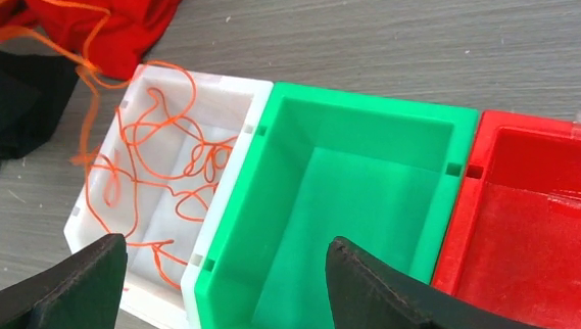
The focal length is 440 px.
Query: Looking at this photo, what's the depth of the point at column 100, row 166 in centimetres? No need to be exact. Spell it out.
Result: thirty-one centimetres
Query: How far apart, point to point, are the point at column 540, row 221 and the point at column 55, row 272 in centimetres? No need to be exact. Spell it out.
Result: twenty-eight centimetres
Query: What's the z-distance of the point at column 540, row 221 from the camera in centimetres? No need to be exact. Spell it out.
Result: twenty-eight centimetres
Query: Distance of the point at column 55, row 272 from the lens in centimetres? No need to be exact. Spell it out.
Result: ten centimetres
